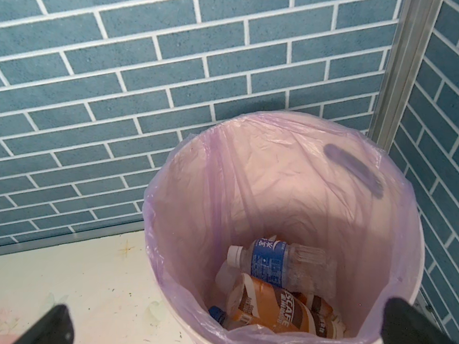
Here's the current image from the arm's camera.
Should someone push the blue-label bottle seen at x=281, y=265 leftward, as the camera sees it, to bring it within the gripper's reach? Yes
If someone wants the gripper to touch the blue-label bottle seen at x=281, y=265, which way, right or left, should they move it in the camera's view? Right
